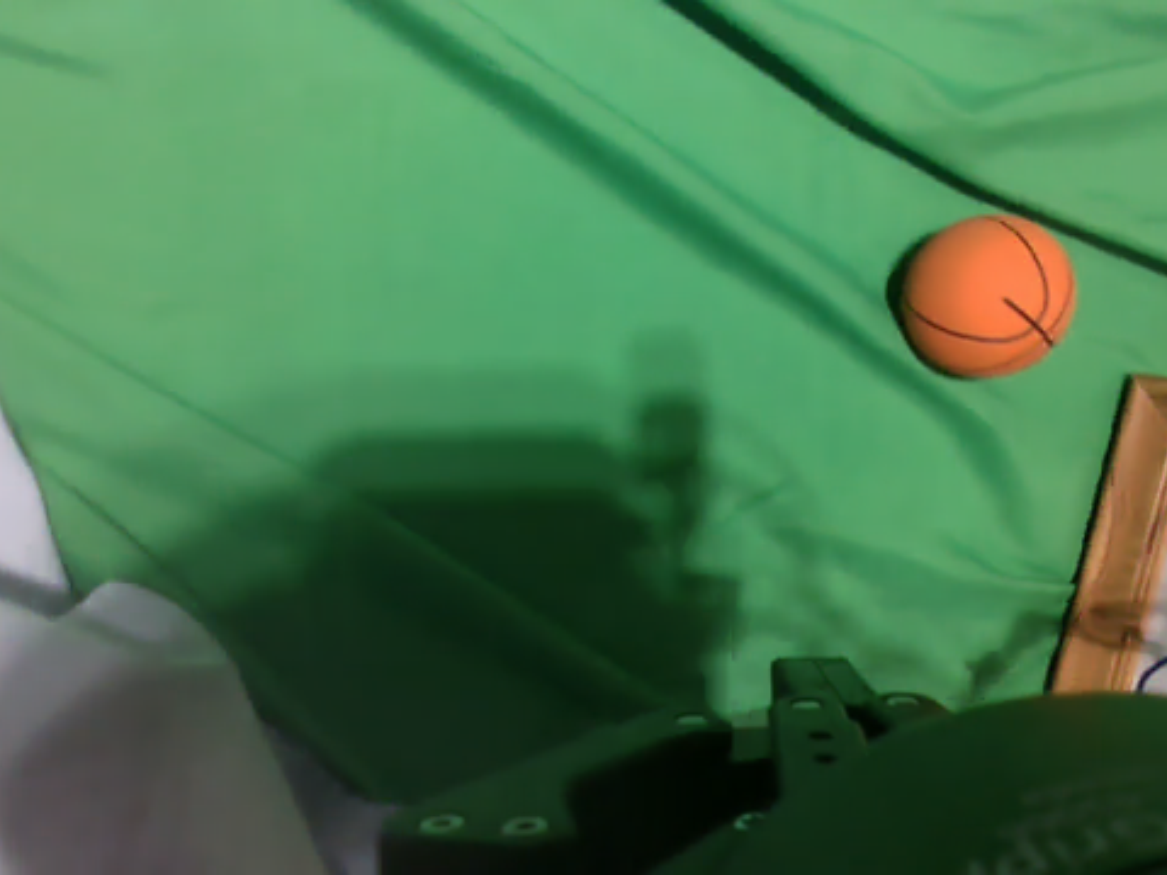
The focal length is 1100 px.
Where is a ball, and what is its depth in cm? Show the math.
Position in the image: (990, 275)
Endpoints: (903, 297), (1075, 297)
Apparent size = 1075 - 903 = 172 px
Actual size ~ 5.9 cm
Distance from the camera = focal length * actual size / apparent size = 1100 * 5.9 / 172 = 37.7 cm
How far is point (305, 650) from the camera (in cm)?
39.8
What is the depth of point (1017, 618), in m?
0.467
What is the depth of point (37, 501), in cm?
36.5
